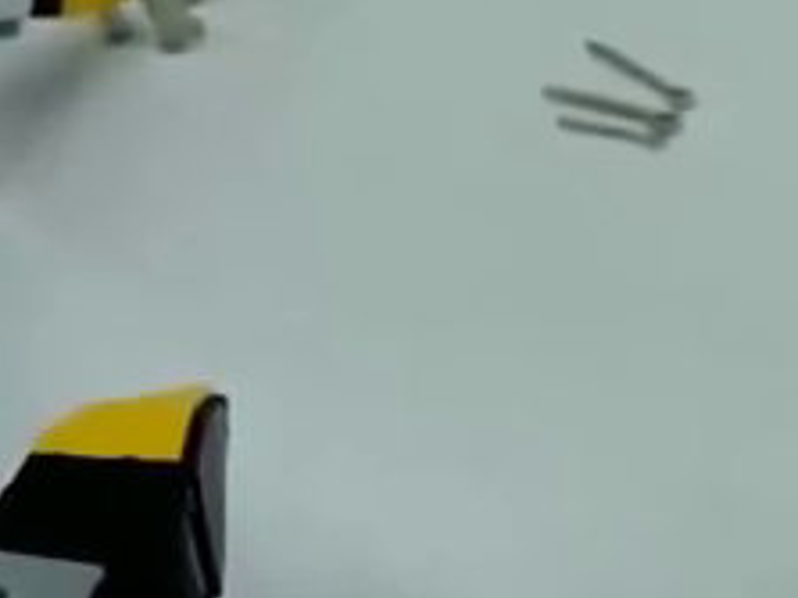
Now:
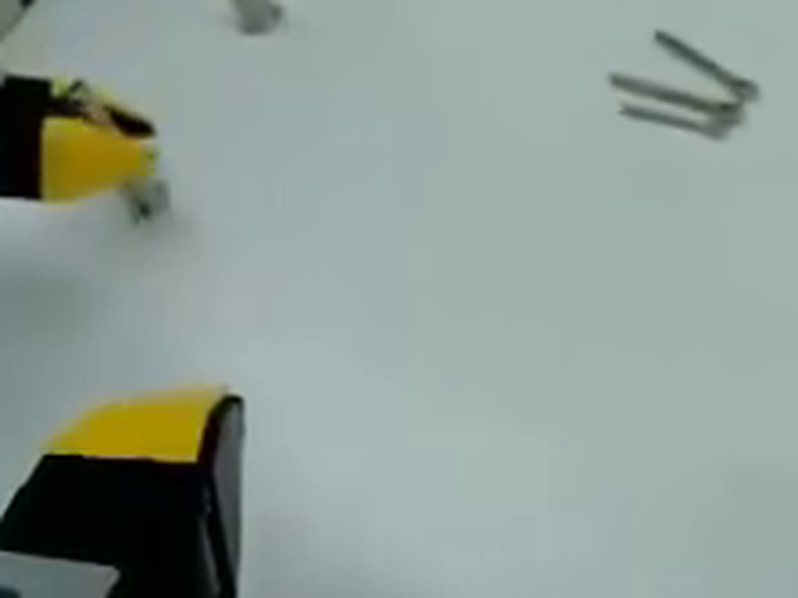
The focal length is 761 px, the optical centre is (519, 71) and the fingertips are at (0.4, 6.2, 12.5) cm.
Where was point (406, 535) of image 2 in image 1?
[382, 550]
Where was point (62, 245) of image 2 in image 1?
out of view
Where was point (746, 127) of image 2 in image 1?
[685, 136]
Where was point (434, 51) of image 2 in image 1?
[362, 67]
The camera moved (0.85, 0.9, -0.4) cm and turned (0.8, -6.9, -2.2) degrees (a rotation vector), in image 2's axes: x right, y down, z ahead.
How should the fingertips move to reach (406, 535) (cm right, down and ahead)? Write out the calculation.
Match in image 1: (382, 550)
Lens distortion: too large to triangulate
Depth by eye ≈ 15.6 cm
Right of the camera ≈ -2.7 cm
Down from the camera ≈ 11.1 cm
Offset = (right, down, depth) - fingertips = (-2.7, 11.1, 15.6) - (0.4, 6.2, 12.5) = (-3.1, 4.9, 3.1) cm
If I closed now, would that point be between the fingertips? no
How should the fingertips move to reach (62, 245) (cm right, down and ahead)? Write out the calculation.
Match in image 1: out of view, so can't triangulate
Depth by eye ≈ 28.3 cm
Right of the camera ≈ -20.0 cm
Down from the camera ≈ 7.6 cm
Offset = (right, down, depth) - fingertips = (-20.0, 7.6, 28.3) - (0.4, 6.2, 12.5) = (-20.4, 1.4, 15.8) cm
If I closed now, would that point be between the fingertips? no
